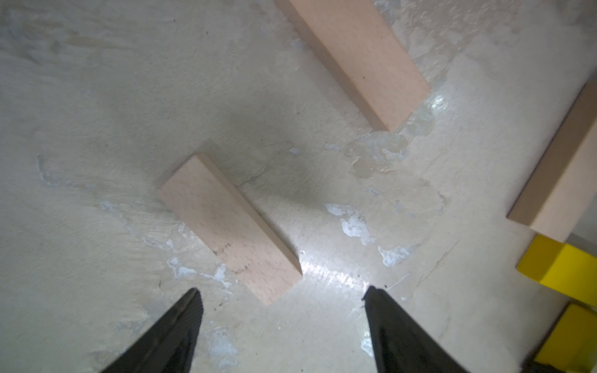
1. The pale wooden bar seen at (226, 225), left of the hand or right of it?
Left.
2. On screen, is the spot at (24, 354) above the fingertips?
No.
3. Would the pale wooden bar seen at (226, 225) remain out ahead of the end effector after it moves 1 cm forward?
Yes.
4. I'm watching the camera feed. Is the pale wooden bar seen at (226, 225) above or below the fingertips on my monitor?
Above.
